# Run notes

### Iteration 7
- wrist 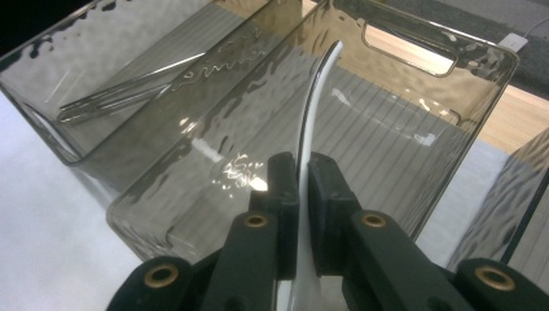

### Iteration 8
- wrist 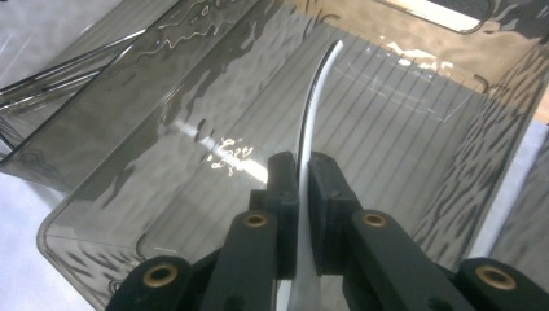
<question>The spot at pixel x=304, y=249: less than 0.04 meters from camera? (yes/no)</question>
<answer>no</answer>
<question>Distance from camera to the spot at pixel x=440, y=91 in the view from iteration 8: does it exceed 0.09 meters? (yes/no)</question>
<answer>yes</answer>
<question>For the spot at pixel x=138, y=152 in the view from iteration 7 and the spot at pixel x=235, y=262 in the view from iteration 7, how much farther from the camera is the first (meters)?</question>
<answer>0.173</answer>
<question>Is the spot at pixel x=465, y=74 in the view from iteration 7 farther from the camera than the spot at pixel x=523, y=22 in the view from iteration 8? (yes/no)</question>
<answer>yes</answer>
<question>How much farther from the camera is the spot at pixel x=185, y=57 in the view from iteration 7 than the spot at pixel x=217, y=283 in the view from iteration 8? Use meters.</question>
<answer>0.284</answer>
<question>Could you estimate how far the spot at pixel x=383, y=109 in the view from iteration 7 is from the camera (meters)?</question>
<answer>0.273</answer>
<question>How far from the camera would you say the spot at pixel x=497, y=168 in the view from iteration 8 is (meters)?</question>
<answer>0.120</answer>
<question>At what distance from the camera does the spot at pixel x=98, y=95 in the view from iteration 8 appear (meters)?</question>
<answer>0.162</answer>
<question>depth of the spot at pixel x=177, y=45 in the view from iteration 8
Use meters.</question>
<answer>0.188</answer>
